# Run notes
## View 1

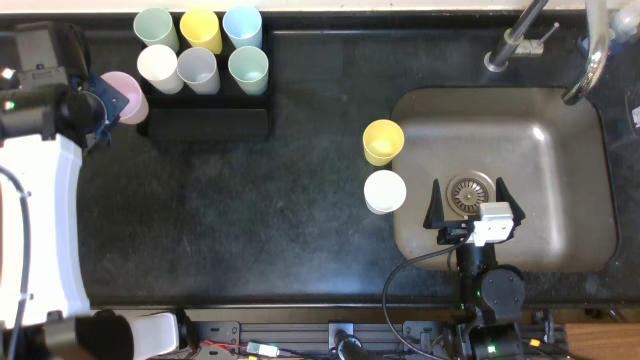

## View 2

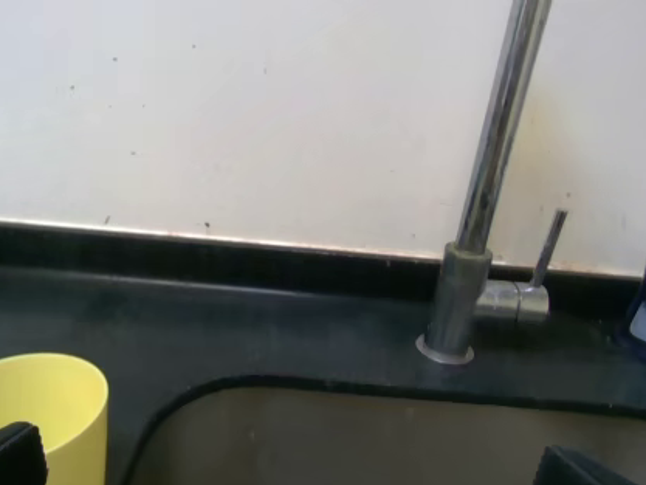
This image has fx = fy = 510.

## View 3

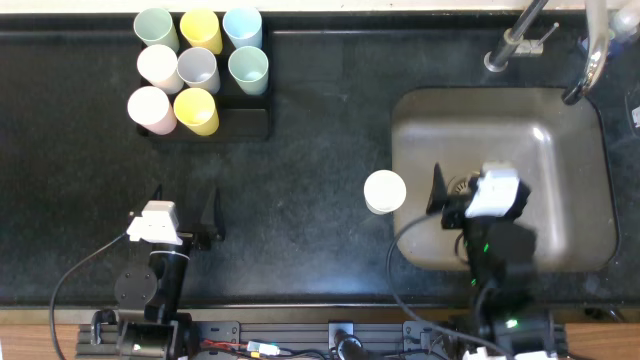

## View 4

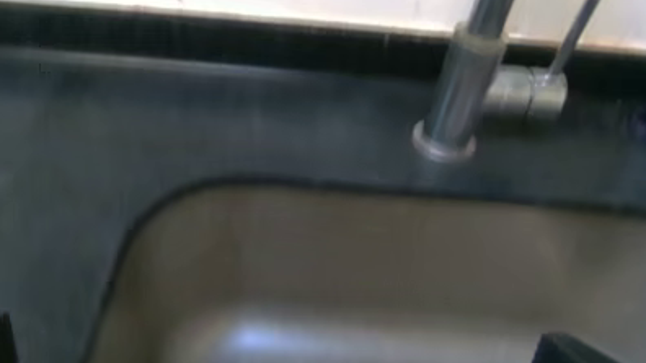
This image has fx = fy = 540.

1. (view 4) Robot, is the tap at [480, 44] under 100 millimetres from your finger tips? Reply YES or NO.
NO
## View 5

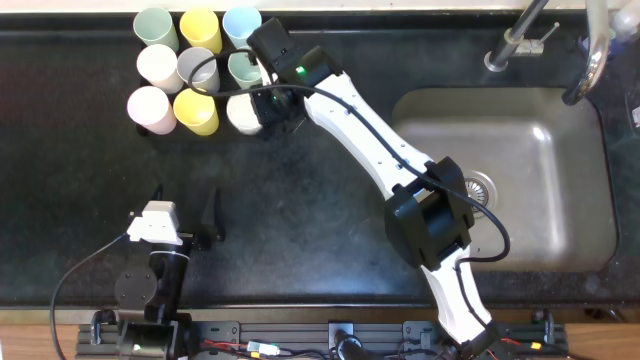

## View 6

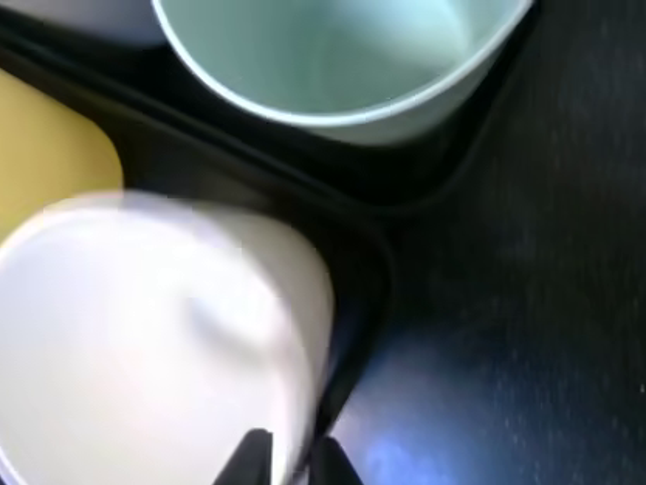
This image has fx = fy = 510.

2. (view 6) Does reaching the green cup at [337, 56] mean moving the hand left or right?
right
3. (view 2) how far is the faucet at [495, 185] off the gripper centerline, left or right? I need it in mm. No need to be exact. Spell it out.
right one hundred forty-eight millimetres
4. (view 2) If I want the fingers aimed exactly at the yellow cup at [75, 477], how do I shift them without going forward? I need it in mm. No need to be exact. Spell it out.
left ninety-six millimetres and down one hundred six millimetres
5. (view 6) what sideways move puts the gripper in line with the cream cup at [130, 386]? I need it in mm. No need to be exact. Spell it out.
left thirty-nine millimetres
